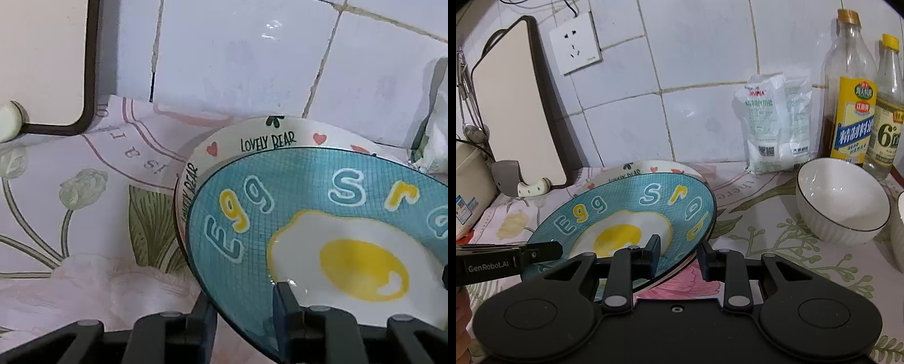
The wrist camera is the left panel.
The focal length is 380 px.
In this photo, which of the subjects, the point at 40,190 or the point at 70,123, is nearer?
the point at 40,190

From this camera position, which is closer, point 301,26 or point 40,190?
point 40,190

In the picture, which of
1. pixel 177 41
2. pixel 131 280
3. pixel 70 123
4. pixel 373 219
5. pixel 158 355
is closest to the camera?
pixel 158 355

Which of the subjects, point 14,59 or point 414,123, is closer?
point 14,59

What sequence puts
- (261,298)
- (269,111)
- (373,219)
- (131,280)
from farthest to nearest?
(269,111) → (373,219) → (131,280) → (261,298)

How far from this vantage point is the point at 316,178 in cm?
24.9

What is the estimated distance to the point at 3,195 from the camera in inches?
9.38

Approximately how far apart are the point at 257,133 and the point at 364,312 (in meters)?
0.153

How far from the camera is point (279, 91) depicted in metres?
0.354

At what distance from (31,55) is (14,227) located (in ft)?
0.438

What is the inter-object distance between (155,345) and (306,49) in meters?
0.304

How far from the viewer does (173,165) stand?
0.292 meters

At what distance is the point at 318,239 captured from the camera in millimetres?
221

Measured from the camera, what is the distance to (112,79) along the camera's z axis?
1.109 feet

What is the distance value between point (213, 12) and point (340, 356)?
0.964ft

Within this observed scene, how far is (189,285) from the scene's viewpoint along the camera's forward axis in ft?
0.712

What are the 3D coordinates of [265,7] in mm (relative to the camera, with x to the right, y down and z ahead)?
(34, -149, 298)

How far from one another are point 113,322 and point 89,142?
0.156 metres

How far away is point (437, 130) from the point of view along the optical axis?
0.339 m

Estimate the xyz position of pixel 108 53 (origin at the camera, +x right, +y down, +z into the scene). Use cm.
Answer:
(-10.5, -11.8, 32.1)

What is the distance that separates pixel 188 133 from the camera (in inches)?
12.77

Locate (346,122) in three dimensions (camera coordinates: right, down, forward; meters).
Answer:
(0.126, -0.063, 0.377)

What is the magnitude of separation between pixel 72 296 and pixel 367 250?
0.583ft
